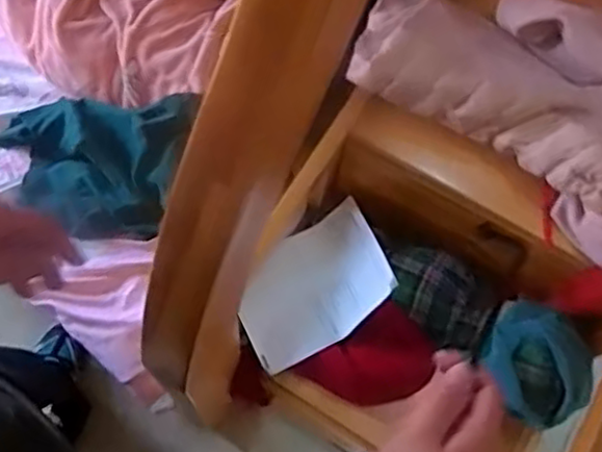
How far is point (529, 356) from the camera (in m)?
1.049
